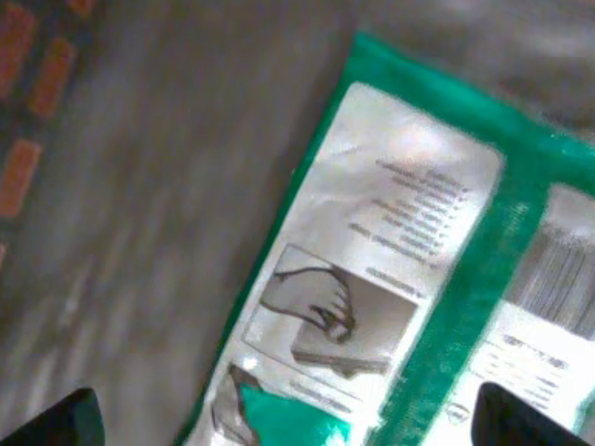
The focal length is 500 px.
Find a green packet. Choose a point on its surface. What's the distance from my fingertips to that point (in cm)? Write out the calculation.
Where the fingertips would meet: pixel (285, 414), depth ~ 9.5 cm
Green packet: pixel (479, 246), depth ~ 17.5 cm
Forward = object depth - fingertip depth = 17.5 - 9.5 = 8.0 cm
Right of the fingertips ~ 6.7 cm
Down from the fingertips ~ -3.1 cm
Distance = sqrt(forward**2 + right**2 + down**2) = sqrt(8.0**2 + 6.7**2 + (-3.1)**2) = 10.9 cm
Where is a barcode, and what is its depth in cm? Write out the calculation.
Location: (561, 289)
Opposite edges: (549, 320), (584, 246)
Size in the image = sqrt((584 - 549)**2 + (320 - 246)**2) = 82 px
Real size ~ 2.9 cm
Depth = focal length * real size / size in the image = 500 * 2.9 / 82 = 17.7 cm
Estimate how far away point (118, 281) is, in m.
0.19
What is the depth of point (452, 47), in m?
0.18
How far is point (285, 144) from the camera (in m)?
0.18
